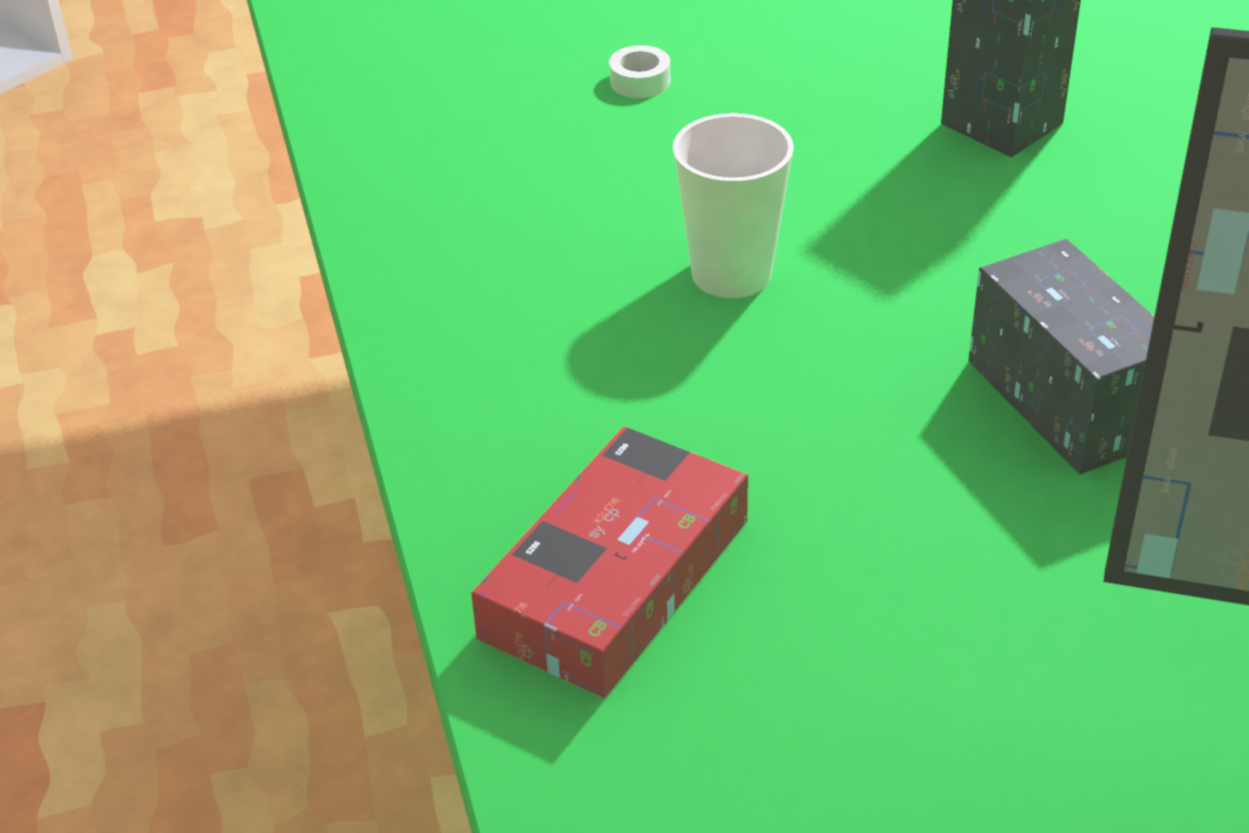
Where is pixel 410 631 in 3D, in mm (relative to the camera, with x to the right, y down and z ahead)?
(-219, 220, 1985)

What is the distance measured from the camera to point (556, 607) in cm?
107.7

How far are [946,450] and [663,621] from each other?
232 millimetres

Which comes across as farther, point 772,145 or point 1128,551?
point 772,145

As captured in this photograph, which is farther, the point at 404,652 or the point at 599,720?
the point at 404,652

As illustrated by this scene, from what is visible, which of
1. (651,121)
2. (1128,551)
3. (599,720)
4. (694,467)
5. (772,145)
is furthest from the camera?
(651,121)

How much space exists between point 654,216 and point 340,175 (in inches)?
9.66

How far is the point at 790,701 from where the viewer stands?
107.4 cm

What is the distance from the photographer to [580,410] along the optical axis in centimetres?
126.2

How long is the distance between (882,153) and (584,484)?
458 millimetres

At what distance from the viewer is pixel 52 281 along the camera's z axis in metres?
2.447

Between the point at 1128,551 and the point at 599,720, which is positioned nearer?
the point at 1128,551

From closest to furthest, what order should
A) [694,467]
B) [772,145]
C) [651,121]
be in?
[694,467]
[772,145]
[651,121]

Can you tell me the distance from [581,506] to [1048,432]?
30.7cm

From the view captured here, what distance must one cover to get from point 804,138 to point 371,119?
34.0 cm

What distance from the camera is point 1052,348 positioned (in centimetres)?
118.5

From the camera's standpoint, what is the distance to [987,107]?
1456mm

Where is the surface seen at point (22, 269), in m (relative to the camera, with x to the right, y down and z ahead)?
(-0.764, -0.186, 2.467)

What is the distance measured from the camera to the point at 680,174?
4.240 feet

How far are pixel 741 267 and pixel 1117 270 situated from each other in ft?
0.876

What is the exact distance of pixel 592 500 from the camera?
3.740ft

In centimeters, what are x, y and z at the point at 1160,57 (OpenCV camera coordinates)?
(43.2, -29.0, 156.6)

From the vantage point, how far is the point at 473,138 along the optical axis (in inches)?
59.20
